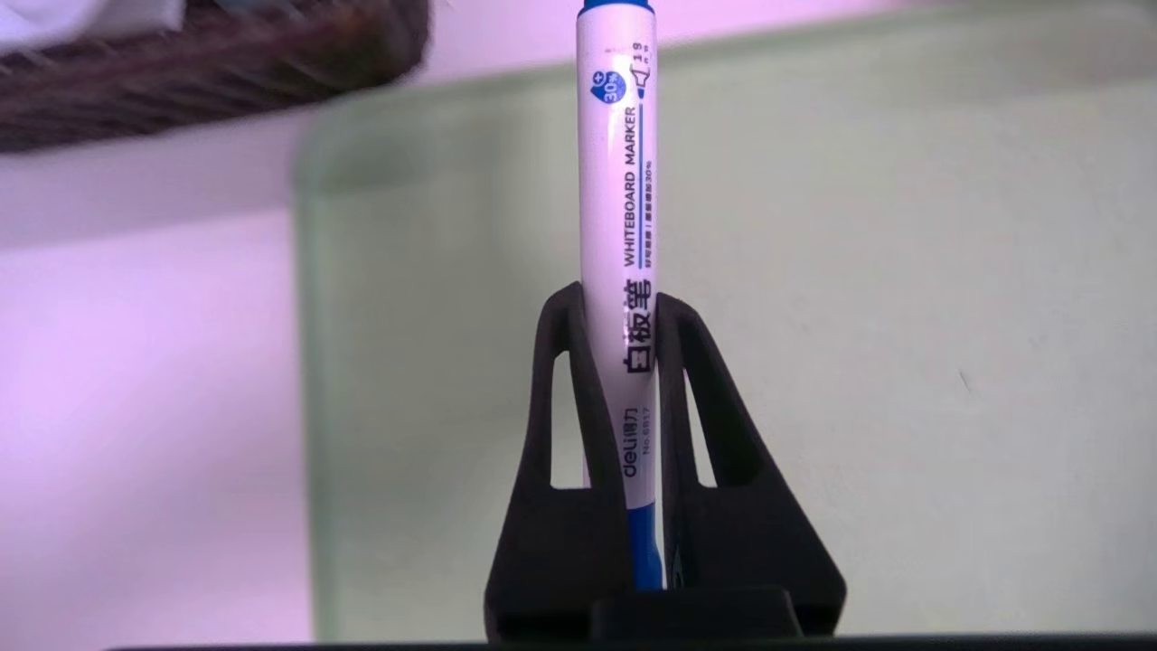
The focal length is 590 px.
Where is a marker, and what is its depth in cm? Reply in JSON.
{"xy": [633, 80], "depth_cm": 10.9}
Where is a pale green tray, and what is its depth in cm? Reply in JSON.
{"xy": [909, 152], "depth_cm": 24.4}
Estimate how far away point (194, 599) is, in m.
0.259
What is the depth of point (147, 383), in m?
0.275
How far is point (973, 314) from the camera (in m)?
0.233
